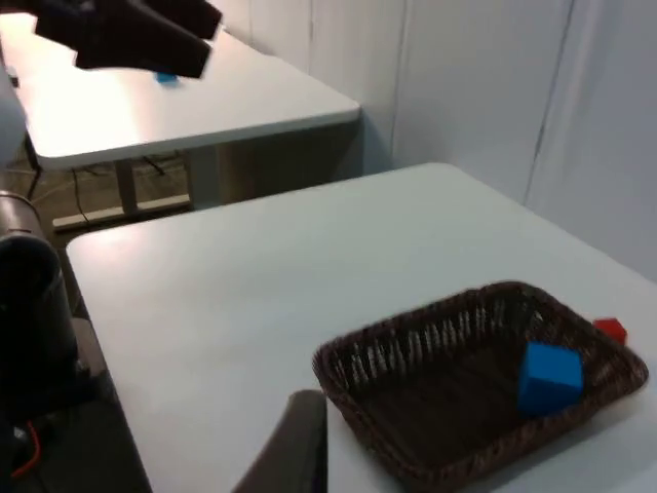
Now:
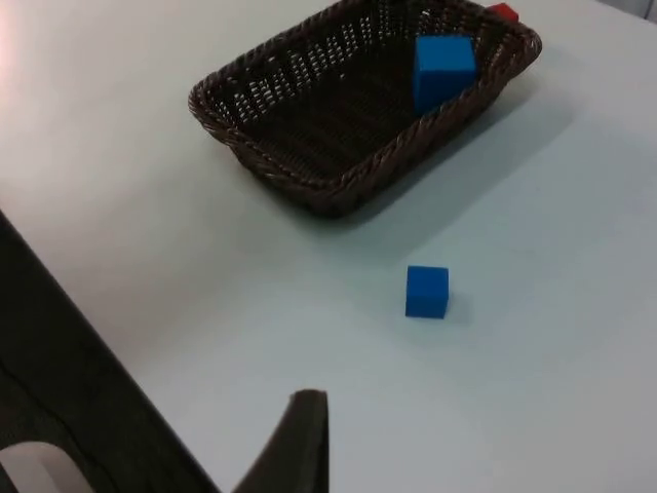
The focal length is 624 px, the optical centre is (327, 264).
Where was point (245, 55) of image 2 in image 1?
[371, 327]
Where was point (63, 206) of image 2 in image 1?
[181, 428]
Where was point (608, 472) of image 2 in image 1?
out of view
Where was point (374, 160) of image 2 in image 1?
[475, 459]
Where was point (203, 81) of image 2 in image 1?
[330, 344]
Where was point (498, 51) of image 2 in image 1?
[605, 368]
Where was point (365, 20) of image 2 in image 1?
[481, 311]
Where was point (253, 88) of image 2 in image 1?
[370, 355]
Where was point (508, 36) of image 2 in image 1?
[616, 358]
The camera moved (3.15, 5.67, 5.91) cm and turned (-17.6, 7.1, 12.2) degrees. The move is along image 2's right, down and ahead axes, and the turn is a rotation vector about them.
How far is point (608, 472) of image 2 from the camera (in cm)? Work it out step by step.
Same point in image 1: out of view, so can't triangulate
Depth by eye ~ 38.3 cm
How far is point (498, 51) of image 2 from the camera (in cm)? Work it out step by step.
Same point in image 1: (605, 368)
Lens distortion: small
Without the rotation = (605, 368) rotated by (17.6, -7.1, -12.2) degrees = (514, 124)
Parallax in y = 124 - 51 = 73 px
Pixels from centre = 124 - 264 = -140 px
Depth = (focal length * move down - pixels from centre * move ahead) / parallax = (624 * 5.67 - (-140) * 5.91) / 73 = (3538.08 - (-827.4)) / 73 = 4365.48 / 73 = 59.8 cm
